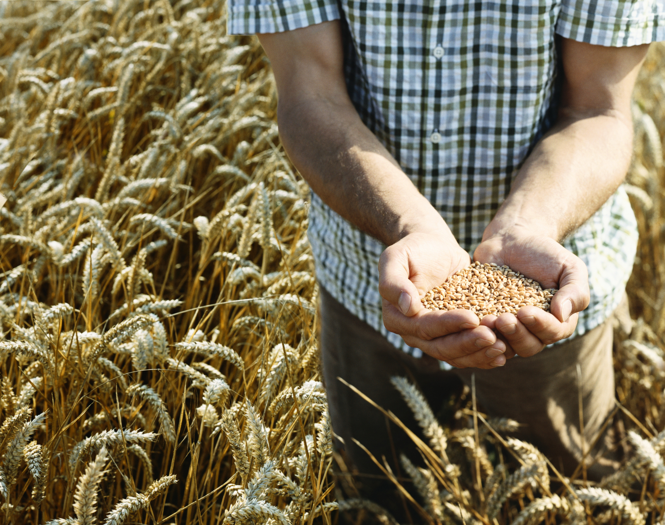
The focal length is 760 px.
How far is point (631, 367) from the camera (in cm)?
118.7
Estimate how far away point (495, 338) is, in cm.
65.9
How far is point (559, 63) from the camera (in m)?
0.87
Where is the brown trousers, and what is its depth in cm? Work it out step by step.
Position in the image: (496, 394)
Edge pixels: (326, 381), (613, 407)
Size in pixels = sqrt((613 - 326)**2 + (407 - 381)**2) = 288 px
Actual size ~ 37.1 cm
Distance = focal length * actual size / size in pixels = 760 * 37.1 / 288 = 97.9 cm
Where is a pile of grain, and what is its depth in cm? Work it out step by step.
Position in the image: (487, 291)
Edge pixels: (425, 294), (555, 290)
Size in pixels = sqrt((555 - 425)**2 + (294 - 290)**2) = 130 px
Actual size ~ 12.9 cm
Distance = focal length * actual size / size in pixels = 760 * 12.9 / 130 = 75.4 cm
